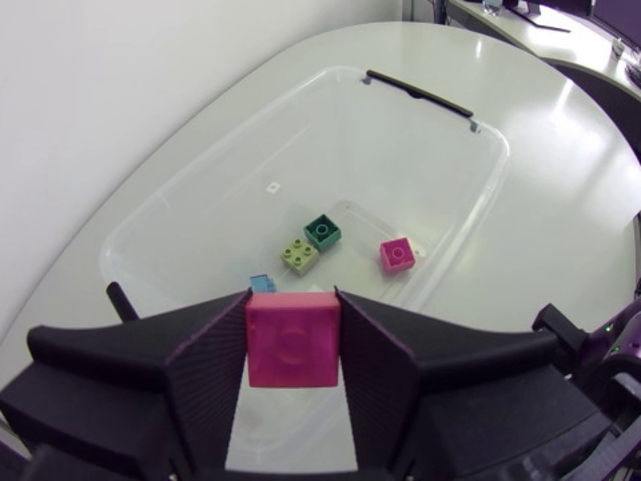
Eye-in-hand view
The estimated distance from the pink brick near x=293, y=340 to the spot at pixel x=271, y=87 is 23 inches.
Looking at the pink brick near x=293, y=340 and the spot at pixel x=409, y=16, the camera sits closer to the pink brick near x=293, y=340.
Checking the spot at pixel x=478, y=221 against the spot at pixel x=170, y=47, the one with less depth is the spot at pixel x=478, y=221.
